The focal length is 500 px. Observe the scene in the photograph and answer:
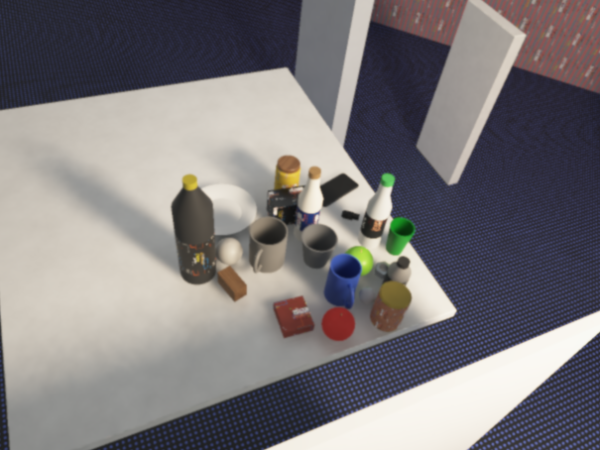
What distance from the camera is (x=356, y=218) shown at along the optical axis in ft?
4.548

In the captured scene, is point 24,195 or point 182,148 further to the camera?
point 182,148

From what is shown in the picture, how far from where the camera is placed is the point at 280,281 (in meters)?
1.239

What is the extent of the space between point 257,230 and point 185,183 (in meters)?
0.295

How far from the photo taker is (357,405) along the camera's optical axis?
200.6 centimetres

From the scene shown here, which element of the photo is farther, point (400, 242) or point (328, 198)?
point (328, 198)

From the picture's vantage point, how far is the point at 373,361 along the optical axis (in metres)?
2.141

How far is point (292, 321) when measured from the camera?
113.9 cm

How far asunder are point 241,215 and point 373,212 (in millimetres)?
361

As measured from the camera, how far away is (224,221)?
1.343 m

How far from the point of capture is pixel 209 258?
3.793 ft

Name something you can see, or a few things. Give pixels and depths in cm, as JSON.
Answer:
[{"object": "cup", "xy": [396, 241], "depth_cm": 127.6}, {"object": "bottle", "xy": [308, 202], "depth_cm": 122.0}, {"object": "mug", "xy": [267, 254], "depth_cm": 119.3}, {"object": "plate", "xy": [230, 208], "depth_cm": 137.6}]

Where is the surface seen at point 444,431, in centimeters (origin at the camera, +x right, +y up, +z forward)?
(28.9, -41.2, 99.5)

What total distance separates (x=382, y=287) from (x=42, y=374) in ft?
2.424

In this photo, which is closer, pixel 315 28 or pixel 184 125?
pixel 184 125

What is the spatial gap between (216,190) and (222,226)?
0.125m

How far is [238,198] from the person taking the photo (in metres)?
1.396

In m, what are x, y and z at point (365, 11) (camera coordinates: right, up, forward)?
(0.283, 0.923, 2.180)
